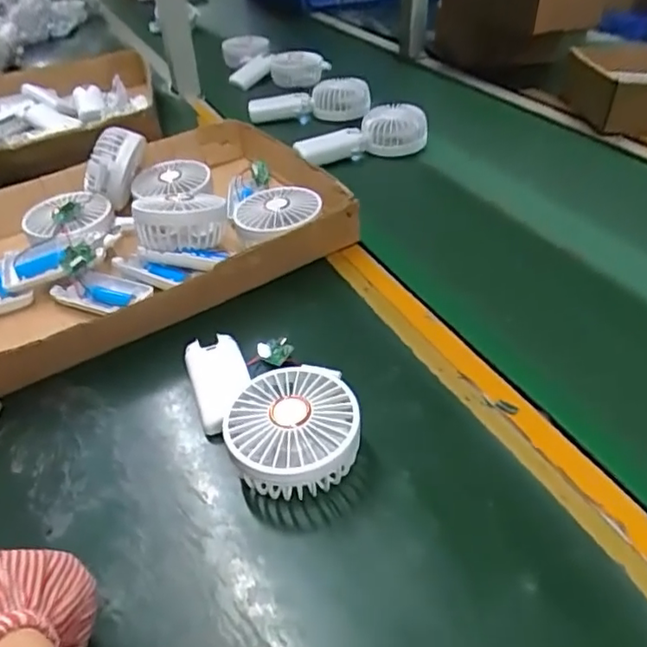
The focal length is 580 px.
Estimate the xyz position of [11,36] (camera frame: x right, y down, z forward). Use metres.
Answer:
(-0.666, -0.613, 1.236)

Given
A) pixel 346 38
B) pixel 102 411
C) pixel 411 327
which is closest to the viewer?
pixel 102 411

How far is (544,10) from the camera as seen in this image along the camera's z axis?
3.118ft

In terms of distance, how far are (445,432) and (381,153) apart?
1.631 feet

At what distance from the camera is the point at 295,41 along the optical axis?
1122 mm

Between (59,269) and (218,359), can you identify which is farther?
(59,269)

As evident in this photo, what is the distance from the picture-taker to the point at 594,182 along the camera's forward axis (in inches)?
30.94

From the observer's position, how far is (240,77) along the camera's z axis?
112.2 cm

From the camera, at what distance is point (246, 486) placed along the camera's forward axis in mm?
380

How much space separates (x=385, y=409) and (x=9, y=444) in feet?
0.92

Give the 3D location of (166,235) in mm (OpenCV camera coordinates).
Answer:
(-144, -81, 531)

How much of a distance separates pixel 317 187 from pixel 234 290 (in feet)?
0.53

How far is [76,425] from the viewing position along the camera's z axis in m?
0.44

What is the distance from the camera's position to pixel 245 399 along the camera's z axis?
1.270ft

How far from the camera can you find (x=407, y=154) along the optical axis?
0.80 m

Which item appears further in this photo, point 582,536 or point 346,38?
point 346,38

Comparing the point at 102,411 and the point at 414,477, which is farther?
the point at 102,411

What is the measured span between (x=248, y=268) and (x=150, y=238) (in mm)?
107

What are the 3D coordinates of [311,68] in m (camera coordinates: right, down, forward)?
(-0.021, -0.448, 1.016)

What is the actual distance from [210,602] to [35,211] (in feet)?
1.51

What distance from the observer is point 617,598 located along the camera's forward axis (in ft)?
1.02

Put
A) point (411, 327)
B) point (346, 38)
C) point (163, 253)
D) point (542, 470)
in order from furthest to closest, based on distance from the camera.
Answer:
point (346, 38)
point (163, 253)
point (411, 327)
point (542, 470)

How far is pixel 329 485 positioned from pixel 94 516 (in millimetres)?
152
